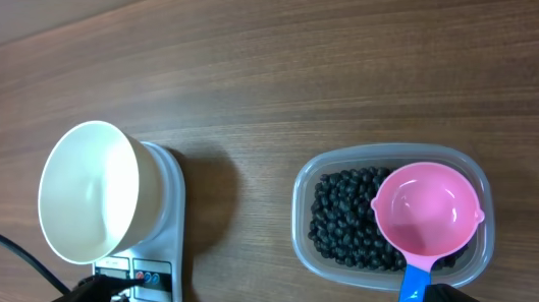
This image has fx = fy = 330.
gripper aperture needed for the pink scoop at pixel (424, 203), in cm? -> About 7.4 cm.
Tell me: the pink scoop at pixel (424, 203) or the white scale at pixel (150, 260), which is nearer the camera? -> The pink scoop.
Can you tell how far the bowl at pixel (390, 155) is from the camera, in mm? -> About 287 mm.
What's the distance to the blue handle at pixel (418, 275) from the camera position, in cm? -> About 25.1 cm.
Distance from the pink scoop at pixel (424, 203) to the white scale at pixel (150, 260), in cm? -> About 33.6 cm.
